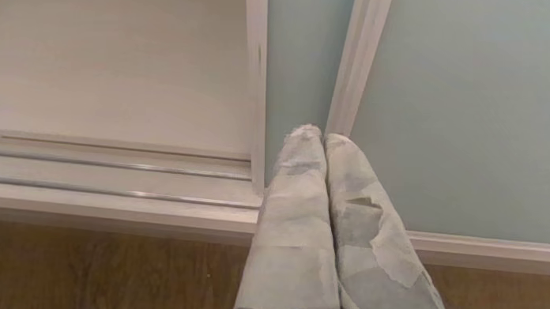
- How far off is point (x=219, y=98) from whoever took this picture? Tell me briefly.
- 73.1 centimeters or so.
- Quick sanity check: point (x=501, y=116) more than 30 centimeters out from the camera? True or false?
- true
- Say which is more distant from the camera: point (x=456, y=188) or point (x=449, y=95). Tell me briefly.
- Point (x=456, y=188), I'd say.
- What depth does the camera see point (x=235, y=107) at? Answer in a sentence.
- That's 71.9 centimeters.
